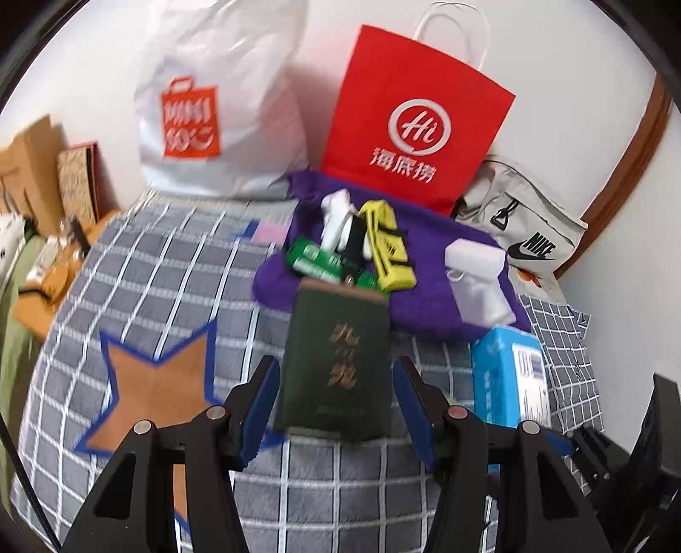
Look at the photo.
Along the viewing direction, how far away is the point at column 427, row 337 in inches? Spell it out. eleven inches
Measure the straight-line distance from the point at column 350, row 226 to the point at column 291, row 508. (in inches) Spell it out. eleven inches
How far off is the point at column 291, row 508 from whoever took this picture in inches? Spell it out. six inches
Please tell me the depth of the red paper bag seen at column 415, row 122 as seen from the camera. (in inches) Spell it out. eleven inches
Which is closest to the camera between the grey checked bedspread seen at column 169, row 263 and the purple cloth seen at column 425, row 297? the grey checked bedspread
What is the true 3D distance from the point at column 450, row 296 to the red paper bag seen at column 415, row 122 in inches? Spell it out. nine inches
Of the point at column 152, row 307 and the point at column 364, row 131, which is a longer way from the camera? the point at column 364, row 131
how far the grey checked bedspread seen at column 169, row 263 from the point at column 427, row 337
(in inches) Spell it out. twelve inches
